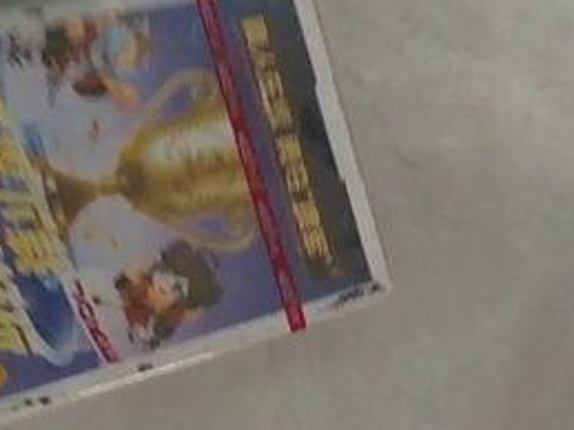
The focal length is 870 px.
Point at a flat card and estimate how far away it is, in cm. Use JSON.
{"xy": [45, 220], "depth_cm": 13.0}
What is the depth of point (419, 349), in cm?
16.8
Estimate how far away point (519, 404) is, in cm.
17.4
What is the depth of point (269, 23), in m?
0.144
